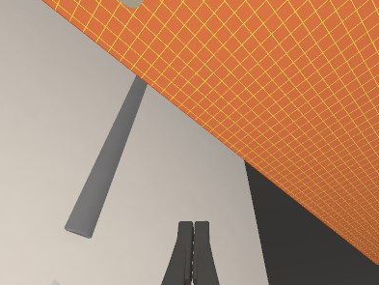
point (x=118, y=65) camera range = 981 mm
true distance point (x=202, y=73) to point (x=340, y=67) = 160 mm
estimated depth of point (x=23, y=15) = 777 mm
